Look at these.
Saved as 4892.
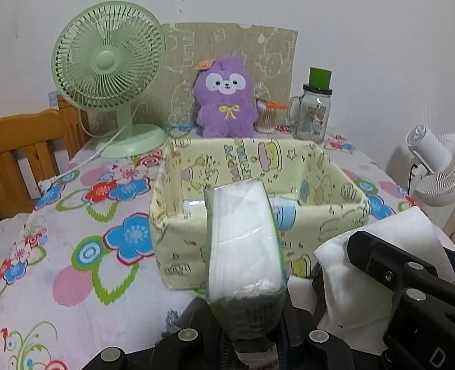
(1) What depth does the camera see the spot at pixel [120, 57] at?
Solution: ~37.1 cm
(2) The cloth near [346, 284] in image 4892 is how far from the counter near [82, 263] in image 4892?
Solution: ~28.2 cm
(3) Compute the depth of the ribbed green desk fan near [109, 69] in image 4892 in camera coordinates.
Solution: ~37.4 cm
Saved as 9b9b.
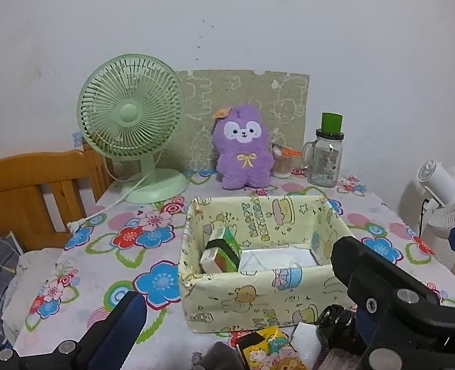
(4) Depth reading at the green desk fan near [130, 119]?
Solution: ~43.1 cm
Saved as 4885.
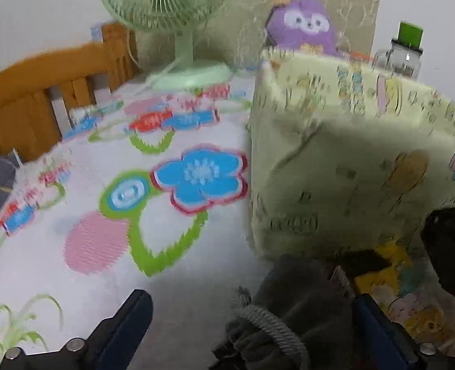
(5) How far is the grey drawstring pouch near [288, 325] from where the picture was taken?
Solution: ~8.1 cm
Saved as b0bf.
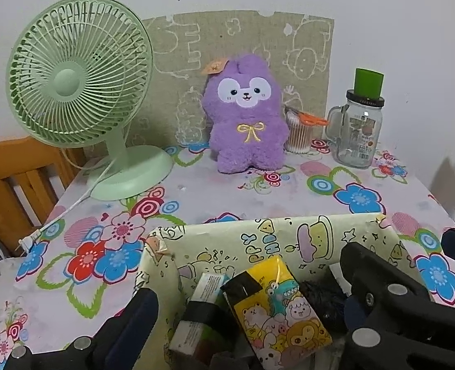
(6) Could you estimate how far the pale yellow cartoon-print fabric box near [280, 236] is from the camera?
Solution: ~18.8 cm
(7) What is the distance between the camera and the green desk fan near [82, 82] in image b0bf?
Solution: ~25.3 cm
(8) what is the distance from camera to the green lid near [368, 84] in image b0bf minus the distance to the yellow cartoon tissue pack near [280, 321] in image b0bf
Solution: ~21.7 cm
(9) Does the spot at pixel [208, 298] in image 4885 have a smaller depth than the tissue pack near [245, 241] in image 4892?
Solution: no
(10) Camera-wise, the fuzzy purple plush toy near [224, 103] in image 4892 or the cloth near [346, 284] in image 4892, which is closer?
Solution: the cloth
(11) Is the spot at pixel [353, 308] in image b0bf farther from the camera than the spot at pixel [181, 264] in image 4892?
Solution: no
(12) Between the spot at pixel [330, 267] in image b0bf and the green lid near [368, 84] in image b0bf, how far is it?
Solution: ~33.2 cm
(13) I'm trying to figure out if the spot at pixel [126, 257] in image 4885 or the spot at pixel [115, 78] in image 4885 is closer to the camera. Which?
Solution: the spot at pixel [126, 257] in image 4885
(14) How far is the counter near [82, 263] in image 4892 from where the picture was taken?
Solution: ~25.9 cm
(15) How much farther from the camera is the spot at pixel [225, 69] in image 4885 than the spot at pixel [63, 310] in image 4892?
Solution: 26.4 cm
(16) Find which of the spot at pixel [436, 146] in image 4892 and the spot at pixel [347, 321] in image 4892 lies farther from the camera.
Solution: the spot at pixel [436, 146] in image 4892
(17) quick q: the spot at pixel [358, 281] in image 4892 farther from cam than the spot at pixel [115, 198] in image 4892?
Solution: no
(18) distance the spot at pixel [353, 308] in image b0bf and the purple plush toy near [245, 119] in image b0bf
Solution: ~36.0 cm
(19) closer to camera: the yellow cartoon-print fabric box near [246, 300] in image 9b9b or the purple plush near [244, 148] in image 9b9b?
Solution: the yellow cartoon-print fabric box
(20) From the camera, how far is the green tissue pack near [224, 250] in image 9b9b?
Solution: ~31.4 cm
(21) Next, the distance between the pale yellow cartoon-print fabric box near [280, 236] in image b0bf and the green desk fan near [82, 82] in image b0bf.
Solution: ~28.2 cm
